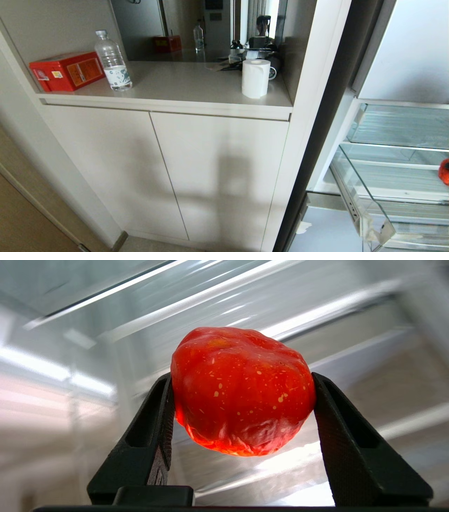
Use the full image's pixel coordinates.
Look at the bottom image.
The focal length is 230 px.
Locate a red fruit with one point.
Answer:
[241, 389]

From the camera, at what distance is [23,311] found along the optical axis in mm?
236

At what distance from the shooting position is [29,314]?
9.48 inches
